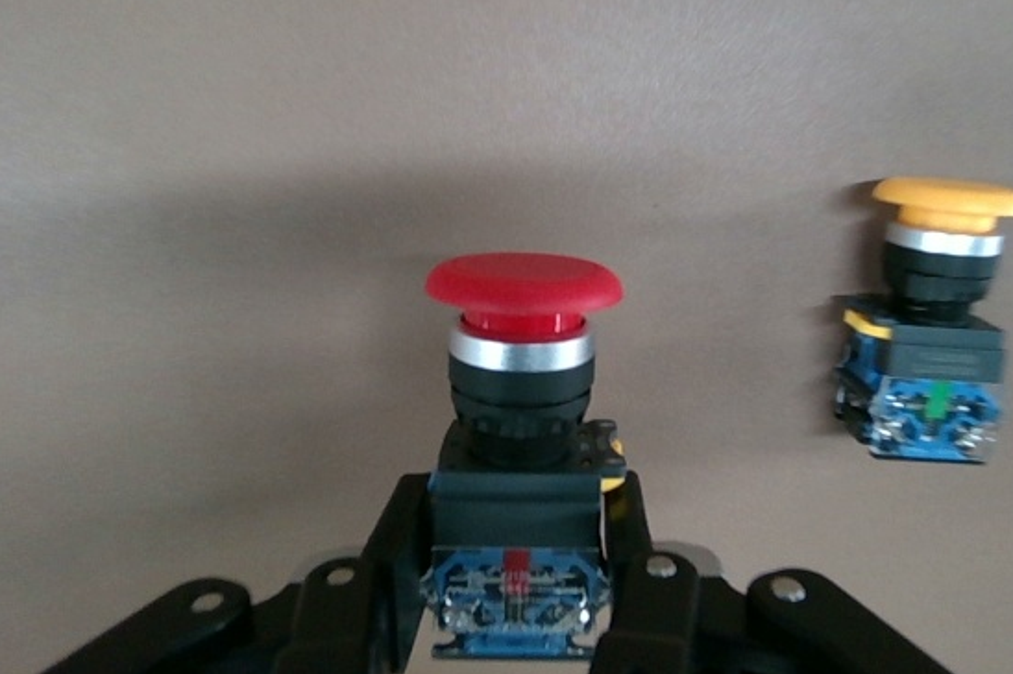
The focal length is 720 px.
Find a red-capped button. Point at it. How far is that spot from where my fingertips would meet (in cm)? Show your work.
Where the fingertips would meet: at (517, 510), depth ≈ 16.4 cm
Red-capped button: at (512, 298), depth ≈ 13.2 cm
Forward = object depth - fingertip depth = 13.2 - 16.4 = -3.2 cm
Right of the fingertips ≈ 0.1 cm
Down from the fingertips ≈ -5.1 cm
Total distance = sqrt(forward^2 + right^2 + down^2) = sqrt((-3.2)^2 + 0.1^2 + (-5.1)^2) = 6.0 cm
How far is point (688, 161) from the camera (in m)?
0.208
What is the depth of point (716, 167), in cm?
20.9
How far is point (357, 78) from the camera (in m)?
0.202
